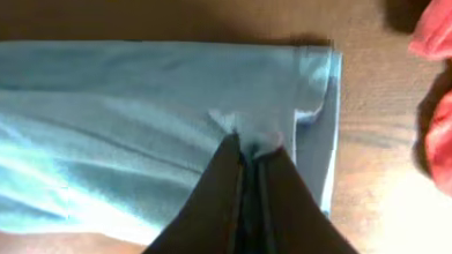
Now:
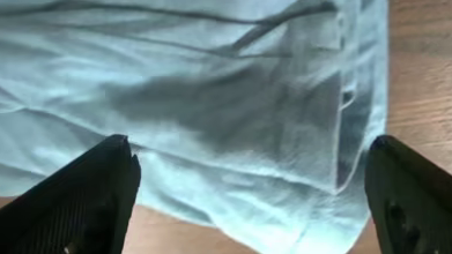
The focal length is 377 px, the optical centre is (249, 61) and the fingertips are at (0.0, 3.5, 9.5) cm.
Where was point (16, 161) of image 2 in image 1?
[41, 201]
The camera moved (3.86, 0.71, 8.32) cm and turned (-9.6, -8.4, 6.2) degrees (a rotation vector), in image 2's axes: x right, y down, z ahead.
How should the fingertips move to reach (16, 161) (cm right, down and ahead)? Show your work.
Match in image 1: (41, 201)
Lens distortion: small
With the camera's turn undone = (41, 201) rotated by (9.6, 8.4, -6.2) degrees = (127, 143)
Parallax in x = 127 − 16 = 111 px
Pixels from centre = 127 − 249 = -122 px
Depth = (focal length × move right − pixels from centre × move ahead) ÷ parallax = (377 × 3.86 − (-122) × 8.32) ÷ 111 = (1455.22 − (-1015.04)) ÷ 111 = 2470.26 ÷ 111 = 22.3 cm
Right of the camera ≈ -14.0 cm
Down from the camera ≈ 6.0 cm
From the fingertips = (right, down, depth) − fingertips = (-14.0, 6.0, 22.3) − (0.0, 3.5, 9.5) = (-14.0, 2.5, 12.8) cm
Between the fingers? no
